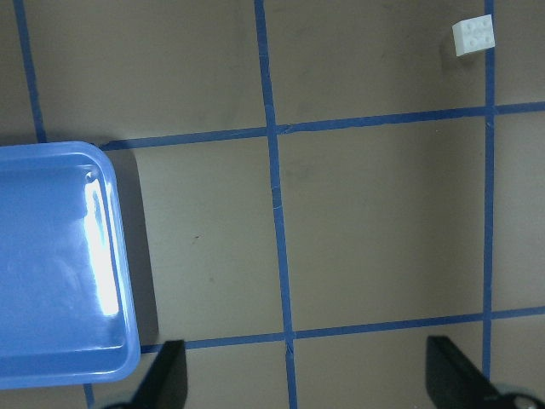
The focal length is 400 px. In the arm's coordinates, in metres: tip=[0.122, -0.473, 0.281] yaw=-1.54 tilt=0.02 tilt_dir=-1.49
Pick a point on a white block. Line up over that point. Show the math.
White block: pixel (473, 33)
Going straight down, the gripper lands at: (280, 227)
Error right in the image ≈ 0.197 m
Error up in the image ≈ 0.198 m
Image right, in the arm's axes = (cos(yaw), sin(yaw)) = (cos(-1.54), sin(-1.54)) = (0.031, -1.000)
Image up, in the arm's axes = (-sin(yaw), cos(yaw)) = (1.000, 0.031)
Move = error right × image right + error up × image up = 0.197 × (0.031, -1.000) + 0.198 × (1.000, 0.031) = (0.204, -0.191) m
Target = tip + move = (0.122, -0.473) + (0.204, -0.191) = (0.326, -0.664) m
Distance to move = √(0.204² + (-0.191)²) = 0.279 m
Lined up to begin with (within 0.02 m)? 0.279 ≥ 0.02, so no
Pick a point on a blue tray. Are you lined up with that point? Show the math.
Blue tray: pixel (69, 331)
Going straight down, the gripper lands at: (280, 227)
Error right in the image ≈ -0.249 m
Error up in the image ≈ -0.117 m
Image right, in the arm's axes = (cos(yaw), sin(yaw)) = (cos(-1.54), sin(-1.54)) = (0.031, -1.000)
Image up, in the arm's axes = (-sin(yaw), cos(yaw)) = (1.000, 0.031)
Move = error right × image right + error up × image up = -0.249 × (0.031, -1.000) + (-0.117) × (1.000, 0.031) = (-0.125, 0.245) m
Target = tip + move = (0.122, -0.473) + (-0.125, 0.245) = (-0.003, -0.228) m
Distance to move = √((-0.125)² + 0.245²) = 0.275 m
Lined up (within 0.02 m)? 0.275 ≥ 0.02, so no
